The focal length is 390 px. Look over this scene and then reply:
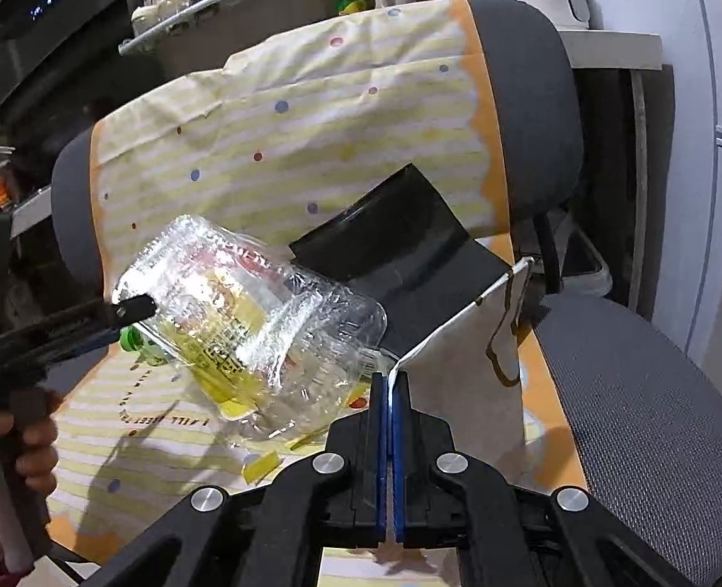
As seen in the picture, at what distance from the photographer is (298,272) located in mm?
336

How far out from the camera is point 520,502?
0.223 ft

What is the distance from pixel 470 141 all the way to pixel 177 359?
1.155 feet

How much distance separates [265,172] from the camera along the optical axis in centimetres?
40.8

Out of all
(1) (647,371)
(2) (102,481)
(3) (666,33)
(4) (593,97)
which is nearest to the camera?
(1) (647,371)

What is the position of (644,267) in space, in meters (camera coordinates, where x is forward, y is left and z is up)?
(0.576, -0.522, 0.047)

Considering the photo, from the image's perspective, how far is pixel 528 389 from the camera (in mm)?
275

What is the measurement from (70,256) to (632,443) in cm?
77.9

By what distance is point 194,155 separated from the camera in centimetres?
42.8

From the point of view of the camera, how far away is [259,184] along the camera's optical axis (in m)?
0.413

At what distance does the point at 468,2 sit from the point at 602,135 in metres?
0.417

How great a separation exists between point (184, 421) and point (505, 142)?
42.3 centimetres

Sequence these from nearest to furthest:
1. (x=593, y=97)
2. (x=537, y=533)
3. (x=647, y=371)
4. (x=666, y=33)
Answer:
(x=537, y=533), (x=647, y=371), (x=666, y=33), (x=593, y=97)

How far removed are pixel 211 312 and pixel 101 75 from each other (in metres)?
1.027

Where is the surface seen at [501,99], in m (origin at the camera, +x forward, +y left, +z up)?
(0.354, -0.146, 0.205)

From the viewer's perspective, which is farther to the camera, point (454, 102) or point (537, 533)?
point (454, 102)

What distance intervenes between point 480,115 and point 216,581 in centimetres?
42.0

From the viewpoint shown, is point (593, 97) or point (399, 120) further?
point (593, 97)

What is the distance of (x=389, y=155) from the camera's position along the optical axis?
15.34 inches

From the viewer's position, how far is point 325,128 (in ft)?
1.273

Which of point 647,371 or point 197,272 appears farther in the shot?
point 197,272

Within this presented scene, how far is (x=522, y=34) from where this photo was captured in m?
0.334

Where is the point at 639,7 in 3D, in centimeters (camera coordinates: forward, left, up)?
(34.9, -41.4, 43.8)
